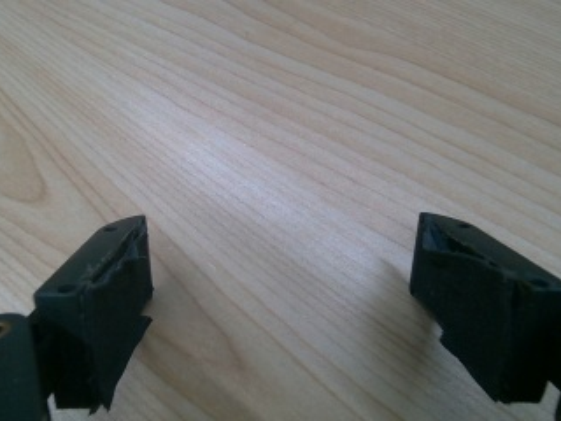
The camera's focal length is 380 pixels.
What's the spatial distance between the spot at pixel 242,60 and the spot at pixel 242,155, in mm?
Straight line: 48 mm.
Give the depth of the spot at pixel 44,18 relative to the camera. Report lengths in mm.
159 mm or so.
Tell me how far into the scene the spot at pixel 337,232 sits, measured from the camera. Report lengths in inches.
4.7 in, roughly.
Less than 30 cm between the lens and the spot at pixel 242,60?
Yes.
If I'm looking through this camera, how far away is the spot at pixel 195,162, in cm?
12.7 cm from the camera.
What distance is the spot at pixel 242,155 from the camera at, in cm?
Looks like 13.0 cm.
